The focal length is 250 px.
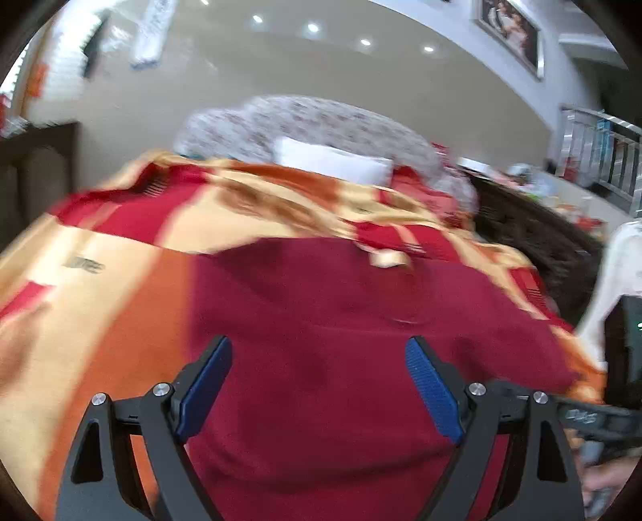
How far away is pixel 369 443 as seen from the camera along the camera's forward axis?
5.03 inches

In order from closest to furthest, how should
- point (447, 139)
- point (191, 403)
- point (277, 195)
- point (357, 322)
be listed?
point (191, 403) → point (357, 322) → point (277, 195) → point (447, 139)

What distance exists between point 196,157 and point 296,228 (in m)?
0.69

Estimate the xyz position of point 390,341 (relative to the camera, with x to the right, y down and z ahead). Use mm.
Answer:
(63, 64, 207)

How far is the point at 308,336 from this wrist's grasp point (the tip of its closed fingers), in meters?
0.07

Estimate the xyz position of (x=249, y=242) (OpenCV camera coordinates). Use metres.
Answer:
(-0.066, -0.026, 0.230)

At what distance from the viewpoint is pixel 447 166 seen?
998 mm

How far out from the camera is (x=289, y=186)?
46.8cm

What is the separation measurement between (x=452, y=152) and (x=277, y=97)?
107.7 centimetres

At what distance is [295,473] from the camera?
103 millimetres

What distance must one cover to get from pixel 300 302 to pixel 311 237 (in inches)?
3.08

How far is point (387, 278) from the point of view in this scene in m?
0.26

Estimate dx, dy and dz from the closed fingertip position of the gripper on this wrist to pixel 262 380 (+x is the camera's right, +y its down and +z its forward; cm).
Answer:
(-3.7, 4.0, 2.1)

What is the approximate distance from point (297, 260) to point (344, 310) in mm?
66

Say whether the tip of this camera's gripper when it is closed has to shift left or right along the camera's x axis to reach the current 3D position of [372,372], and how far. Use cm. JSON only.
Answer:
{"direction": "right", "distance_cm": 4.2}

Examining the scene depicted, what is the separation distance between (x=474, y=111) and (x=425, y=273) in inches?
60.81

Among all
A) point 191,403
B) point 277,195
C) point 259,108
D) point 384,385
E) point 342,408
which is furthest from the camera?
point 259,108

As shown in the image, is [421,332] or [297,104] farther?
[297,104]

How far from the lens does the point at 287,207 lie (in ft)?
1.16

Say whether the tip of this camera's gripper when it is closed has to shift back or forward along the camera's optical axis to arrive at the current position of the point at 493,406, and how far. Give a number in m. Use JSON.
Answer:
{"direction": "back", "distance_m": 0.077}

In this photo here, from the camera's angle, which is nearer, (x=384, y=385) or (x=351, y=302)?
(x=384, y=385)

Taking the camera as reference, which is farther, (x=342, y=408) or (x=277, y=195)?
(x=277, y=195)

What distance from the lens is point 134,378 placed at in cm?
12.0

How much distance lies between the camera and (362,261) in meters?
0.26

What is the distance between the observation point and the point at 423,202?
851mm

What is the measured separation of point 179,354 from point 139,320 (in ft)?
0.15

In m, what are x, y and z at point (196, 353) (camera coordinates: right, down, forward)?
(-0.079, 0.055, 0.140)
